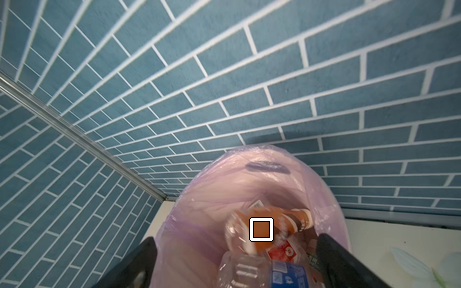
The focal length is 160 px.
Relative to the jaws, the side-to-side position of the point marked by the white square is 3.6 cm to the right.
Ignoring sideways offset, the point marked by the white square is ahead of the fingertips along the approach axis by 8.2 cm.
